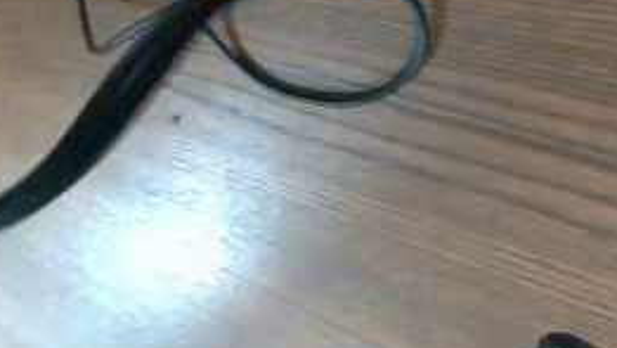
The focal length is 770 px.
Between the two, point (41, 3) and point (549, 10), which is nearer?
point (549, 10)

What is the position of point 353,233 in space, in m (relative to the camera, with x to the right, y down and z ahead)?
(0.014, 0.020, 0.284)

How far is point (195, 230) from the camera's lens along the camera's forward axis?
1.103ft

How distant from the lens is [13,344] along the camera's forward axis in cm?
46.7

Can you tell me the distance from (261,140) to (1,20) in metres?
0.184

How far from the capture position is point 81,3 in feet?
1.126

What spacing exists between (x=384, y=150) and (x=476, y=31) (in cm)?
5.2

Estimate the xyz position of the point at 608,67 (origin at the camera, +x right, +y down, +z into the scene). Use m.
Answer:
(0.078, -0.029, 0.219)

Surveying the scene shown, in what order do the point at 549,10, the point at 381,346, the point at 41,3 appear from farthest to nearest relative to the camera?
the point at 41,3
the point at 381,346
the point at 549,10

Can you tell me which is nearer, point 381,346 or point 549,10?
point 549,10

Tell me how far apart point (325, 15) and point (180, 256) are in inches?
5.40

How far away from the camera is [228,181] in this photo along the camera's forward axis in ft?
1.036

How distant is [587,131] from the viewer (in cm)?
22.7

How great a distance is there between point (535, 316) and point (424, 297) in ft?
0.120

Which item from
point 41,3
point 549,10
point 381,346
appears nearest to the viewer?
point 549,10

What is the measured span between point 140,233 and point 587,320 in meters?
0.197

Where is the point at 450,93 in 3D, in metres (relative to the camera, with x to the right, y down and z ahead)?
(0.042, -0.025, 0.247)

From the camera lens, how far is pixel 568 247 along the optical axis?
24.0 cm

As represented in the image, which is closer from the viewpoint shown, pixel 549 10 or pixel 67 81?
pixel 549 10

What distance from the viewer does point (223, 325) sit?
341 millimetres

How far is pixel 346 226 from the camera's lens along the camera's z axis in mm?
286

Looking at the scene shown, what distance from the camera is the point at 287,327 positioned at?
317mm

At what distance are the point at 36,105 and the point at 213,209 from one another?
0.424 feet
